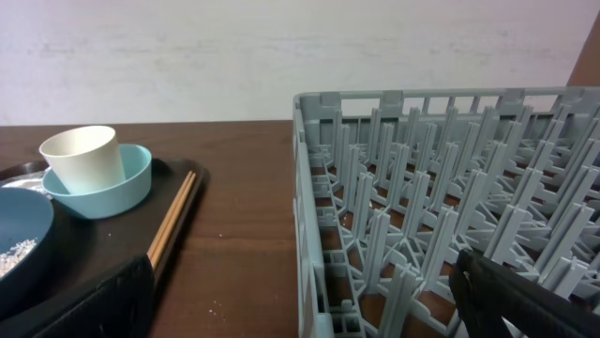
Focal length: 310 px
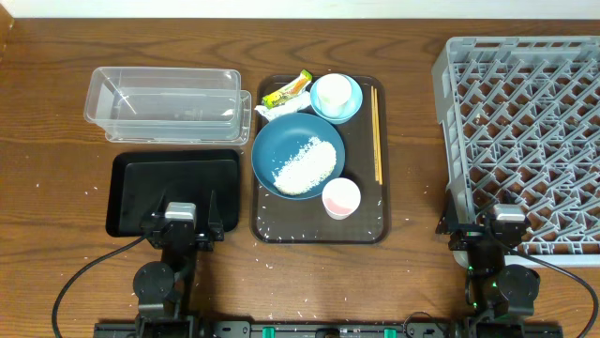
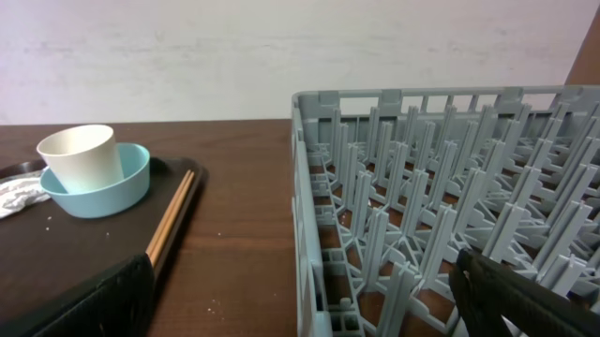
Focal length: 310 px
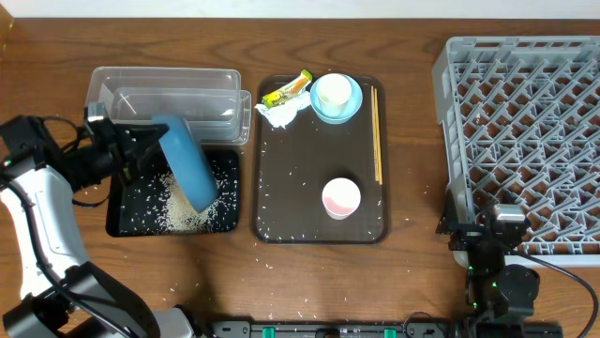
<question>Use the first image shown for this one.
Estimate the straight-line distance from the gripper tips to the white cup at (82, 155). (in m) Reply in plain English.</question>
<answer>That's about 0.323 m.</answer>
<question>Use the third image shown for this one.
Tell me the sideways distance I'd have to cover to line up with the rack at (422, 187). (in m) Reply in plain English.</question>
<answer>Close to 0.113 m to the right.</answer>
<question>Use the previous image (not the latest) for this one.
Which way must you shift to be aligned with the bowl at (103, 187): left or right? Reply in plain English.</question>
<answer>I'm going with left.</answer>
